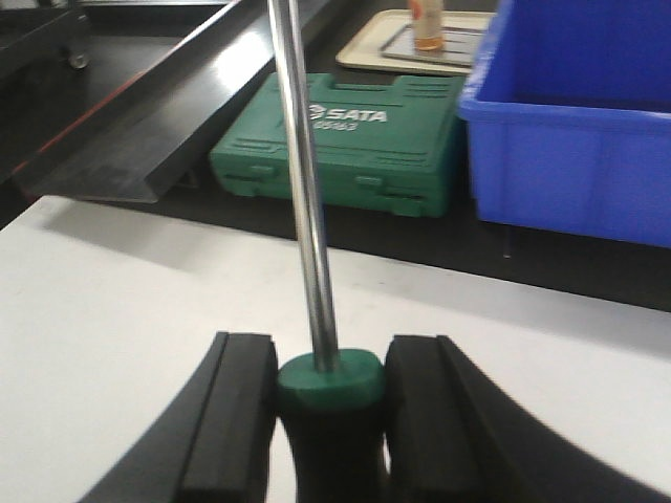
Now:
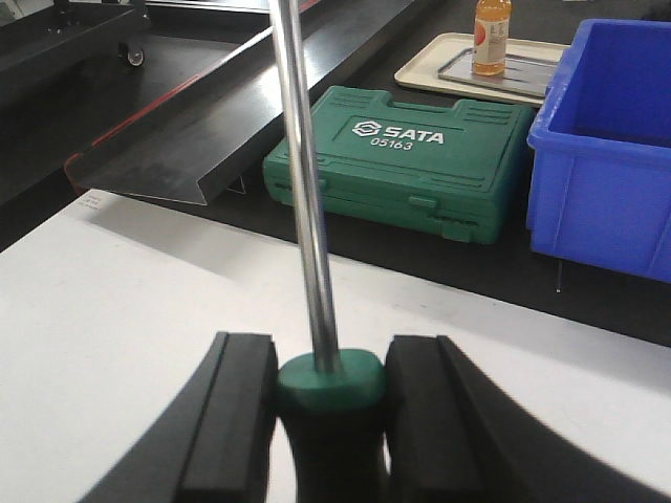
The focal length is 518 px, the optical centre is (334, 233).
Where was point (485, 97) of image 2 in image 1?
[426, 72]
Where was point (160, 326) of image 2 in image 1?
[122, 327]
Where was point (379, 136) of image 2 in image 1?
[322, 119]
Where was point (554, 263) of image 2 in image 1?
[499, 228]
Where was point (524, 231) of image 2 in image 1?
[470, 199]
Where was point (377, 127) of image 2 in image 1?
[321, 110]
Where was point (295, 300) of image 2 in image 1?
[255, 288]
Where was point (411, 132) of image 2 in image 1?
[354, 113]
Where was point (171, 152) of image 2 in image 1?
[119, 153]
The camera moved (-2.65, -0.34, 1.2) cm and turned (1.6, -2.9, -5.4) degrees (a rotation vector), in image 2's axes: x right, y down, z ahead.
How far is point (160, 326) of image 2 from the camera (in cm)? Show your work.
Match in image 1: (122, 327)
Lens distortion: small
With the camera's turn undone = (122, 327) rotated by (-1.6, 2.9, 5.4) degrees = (143, 321)
Parallax in x = 143 - 160 = -17 px
Pixels from centre = 143 - 334 = -191 px
Depth = (focal length * move right - pixels from centre * move ahead) / parallax = (518 * (-2.65) - (-191) * 1.2) / (-17) = (-1372.7 - (-229.2)) / (-17) = -1143.5 / (-17) = 67.3 cm
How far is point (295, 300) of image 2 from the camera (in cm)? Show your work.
Match in image 1: (255, 288)
Lens distortion: small
With the camera's turn undone = (255, 288) rotated by (-1.6, 2.9, 5.4) degrees = (276, 296)
Parallax in x = 276 - 295 = -19 px
Pixels from centre = 276 - 334 = -58 px
Depth = (focal length * move right - pixels from centre * move ahead) / parallax = (518 * (-2.65) - (-58) * 1.2) / (-19) = (-1372.7 - (-69.6)) / (-19) = -1303.1 / (-19) = 68.6 cm
